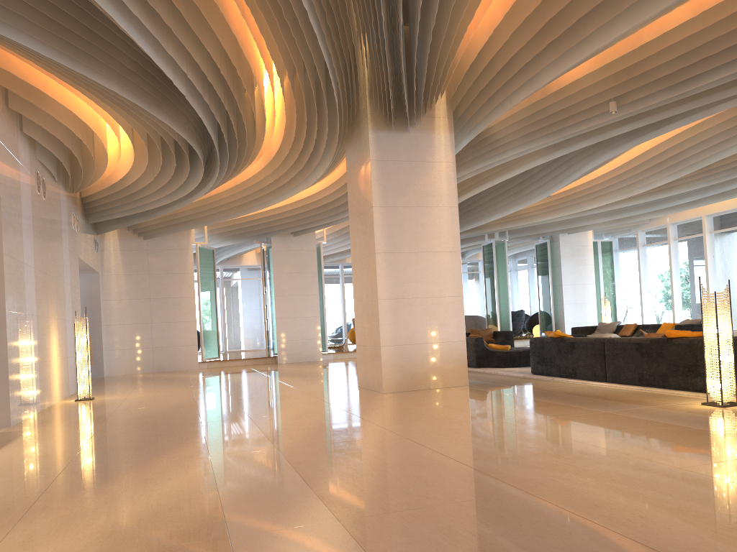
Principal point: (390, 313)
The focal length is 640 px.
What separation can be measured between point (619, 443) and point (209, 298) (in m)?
15.1

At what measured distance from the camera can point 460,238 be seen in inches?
798

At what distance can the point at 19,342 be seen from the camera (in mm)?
7701

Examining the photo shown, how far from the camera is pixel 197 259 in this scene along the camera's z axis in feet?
56.8

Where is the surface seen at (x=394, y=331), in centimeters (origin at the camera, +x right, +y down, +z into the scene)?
(5, 25, 856)

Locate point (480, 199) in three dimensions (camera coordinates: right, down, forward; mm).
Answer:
(2266, -2864, 16107)

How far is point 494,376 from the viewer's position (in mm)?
9992

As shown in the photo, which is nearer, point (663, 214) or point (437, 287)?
point (437, 287)

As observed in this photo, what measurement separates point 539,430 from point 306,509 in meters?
2.44

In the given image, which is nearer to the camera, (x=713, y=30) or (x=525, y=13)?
(x=525, y=13)

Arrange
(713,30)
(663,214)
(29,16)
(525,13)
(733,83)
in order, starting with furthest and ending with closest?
(663,214) → (733,83) → (713,30) → (525,13) → (29,16)

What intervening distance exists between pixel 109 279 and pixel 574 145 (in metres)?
12.2

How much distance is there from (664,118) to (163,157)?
837 centimetres

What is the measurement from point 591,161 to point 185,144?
6.90 m

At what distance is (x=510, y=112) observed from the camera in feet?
31.0

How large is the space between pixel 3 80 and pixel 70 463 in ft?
15.9

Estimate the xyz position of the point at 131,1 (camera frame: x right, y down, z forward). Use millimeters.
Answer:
(-2113, -2544, 5202)

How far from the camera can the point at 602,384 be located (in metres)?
7.98

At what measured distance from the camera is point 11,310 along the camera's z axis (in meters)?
7.41

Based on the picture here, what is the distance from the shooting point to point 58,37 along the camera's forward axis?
229 inches

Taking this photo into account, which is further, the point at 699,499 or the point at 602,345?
the point at 602,345

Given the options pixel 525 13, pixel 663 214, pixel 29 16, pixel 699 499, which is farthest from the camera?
pixel 663 214

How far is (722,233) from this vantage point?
58.1 ft
